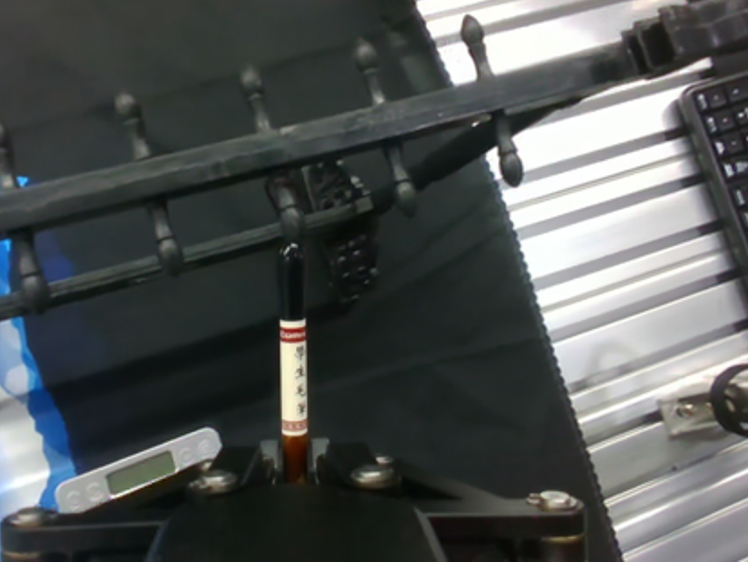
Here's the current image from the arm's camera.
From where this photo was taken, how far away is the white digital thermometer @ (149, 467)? About 0.522 m
